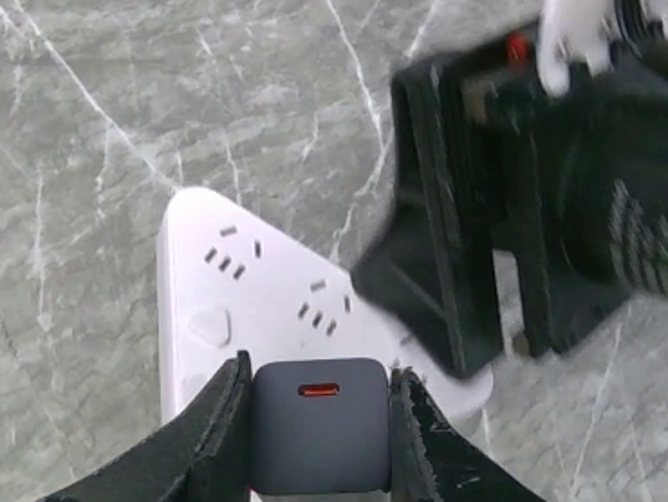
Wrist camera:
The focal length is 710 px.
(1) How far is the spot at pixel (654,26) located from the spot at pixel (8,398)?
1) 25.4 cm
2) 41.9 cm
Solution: 1
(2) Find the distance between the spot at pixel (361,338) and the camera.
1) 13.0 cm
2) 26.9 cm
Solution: 2
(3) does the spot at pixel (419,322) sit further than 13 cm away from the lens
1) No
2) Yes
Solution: 2
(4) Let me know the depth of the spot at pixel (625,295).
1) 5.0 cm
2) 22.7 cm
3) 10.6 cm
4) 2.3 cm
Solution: 2
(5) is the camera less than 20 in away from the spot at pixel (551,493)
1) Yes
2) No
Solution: 1
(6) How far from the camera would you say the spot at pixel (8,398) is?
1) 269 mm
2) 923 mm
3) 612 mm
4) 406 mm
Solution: 1
